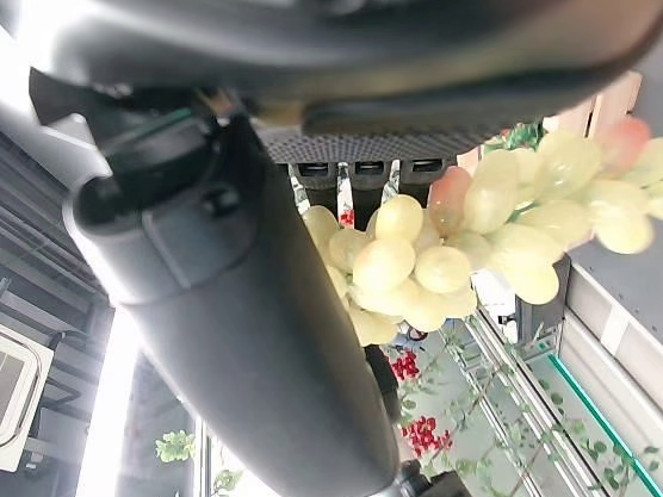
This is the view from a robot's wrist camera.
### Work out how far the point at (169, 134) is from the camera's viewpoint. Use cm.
around 5.2cm

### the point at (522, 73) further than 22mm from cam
yes

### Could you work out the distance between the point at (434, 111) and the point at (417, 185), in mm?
around 59mm

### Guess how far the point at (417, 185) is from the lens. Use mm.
around 118mm

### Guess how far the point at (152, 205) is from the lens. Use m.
around 0.052m

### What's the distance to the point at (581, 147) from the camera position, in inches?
around 5.2in

